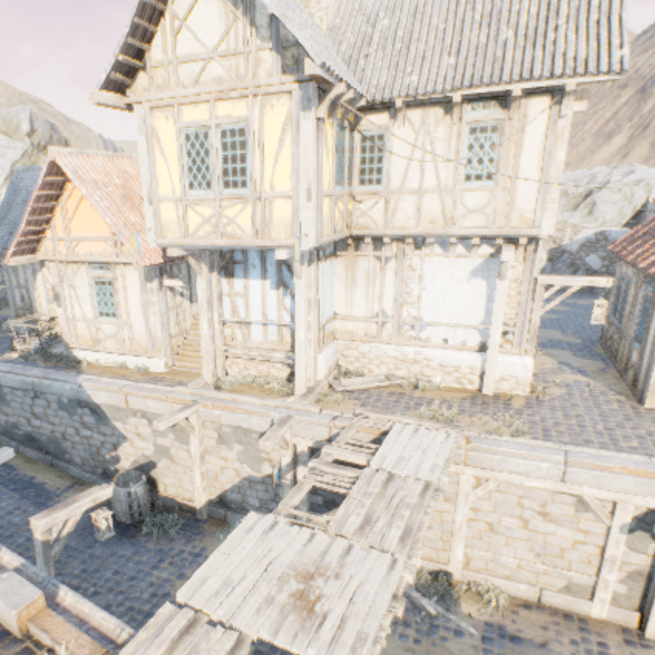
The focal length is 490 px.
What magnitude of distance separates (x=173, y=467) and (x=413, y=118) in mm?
10640

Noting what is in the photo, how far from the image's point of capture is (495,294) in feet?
41.9

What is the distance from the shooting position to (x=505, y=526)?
1063 centimetres

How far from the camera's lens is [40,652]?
512 cm

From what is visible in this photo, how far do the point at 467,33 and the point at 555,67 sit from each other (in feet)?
7.61

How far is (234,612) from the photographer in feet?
18.5

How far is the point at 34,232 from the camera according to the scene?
1403 cm

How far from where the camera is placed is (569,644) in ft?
31.9

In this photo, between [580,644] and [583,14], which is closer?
[580,644]

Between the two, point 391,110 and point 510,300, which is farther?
point 510,300

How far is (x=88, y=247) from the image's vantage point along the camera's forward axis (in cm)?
1416

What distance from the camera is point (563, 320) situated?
21206 mm

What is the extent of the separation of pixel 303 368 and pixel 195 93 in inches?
256

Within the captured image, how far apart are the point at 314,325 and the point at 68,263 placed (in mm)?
8251

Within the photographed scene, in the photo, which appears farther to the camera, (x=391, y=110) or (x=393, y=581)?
(x=391, y=110)

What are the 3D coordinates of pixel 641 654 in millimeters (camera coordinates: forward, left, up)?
(9646, -5825, -6168)

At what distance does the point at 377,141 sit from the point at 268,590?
10.4 metres

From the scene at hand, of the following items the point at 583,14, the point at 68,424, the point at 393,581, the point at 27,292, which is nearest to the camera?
the point at 393,581

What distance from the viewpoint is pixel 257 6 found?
9.61 metres

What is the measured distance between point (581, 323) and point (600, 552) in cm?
1223

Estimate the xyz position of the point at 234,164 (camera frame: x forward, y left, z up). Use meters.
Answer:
(10.47, 2.01, 3.36)

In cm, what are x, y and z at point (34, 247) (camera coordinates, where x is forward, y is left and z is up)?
(1453, 911, 247)

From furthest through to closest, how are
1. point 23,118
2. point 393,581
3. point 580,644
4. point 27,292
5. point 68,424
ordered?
1. point 23,118
2. point 27,292
3. point 68,424
4. point 580,644
5. point 393,581
